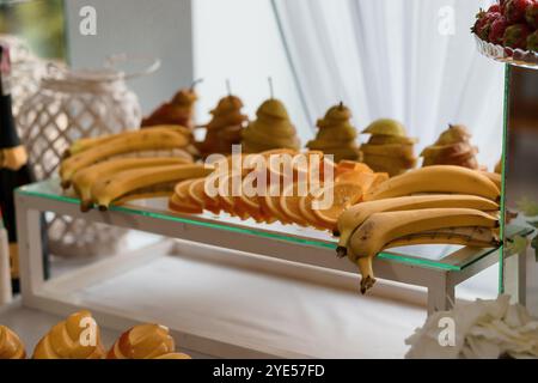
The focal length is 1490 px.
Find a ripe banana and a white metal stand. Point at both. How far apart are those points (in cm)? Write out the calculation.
Ripe banana: pixel (405, 205), depth ≈ 165.0 cm
White metal stand: pixel (199, 235), depth ≈ 174.9 cm
Difference across the image ≈ 23.7 cm
Depth difference = 174.9 - 165.0 = 9.9 cm
Distance = √(difference across the image² + depth difference²) = √(23.7² + 9.9²) = 25.7 cm
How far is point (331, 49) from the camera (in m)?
2.016
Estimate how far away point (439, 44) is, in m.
1.931
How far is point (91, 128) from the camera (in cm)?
207.1
